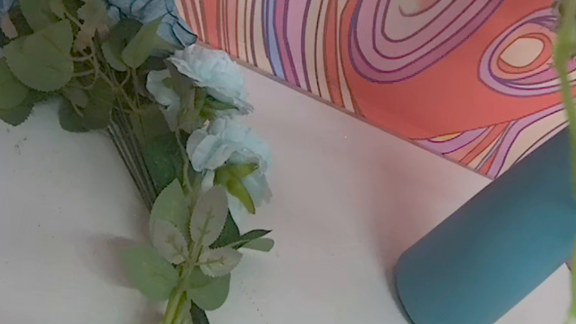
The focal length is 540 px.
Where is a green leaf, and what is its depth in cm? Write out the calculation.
Pixel: (151, 274)
Opposite edges: (123, 251), (173, 292)
Apparent size = sqrt((173 - 123)**2 + (292 - 251)**2) = 65 px
Real size ~ 3.7 cm
Distance from the camera = focal length * real size / apparent size = 540 * 3.7 / 65 = 30.7 cm
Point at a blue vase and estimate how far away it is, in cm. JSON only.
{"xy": [470, 270], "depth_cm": 46.9}
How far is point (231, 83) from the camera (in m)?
0.416
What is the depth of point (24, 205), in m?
0.340
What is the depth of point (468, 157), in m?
0.884
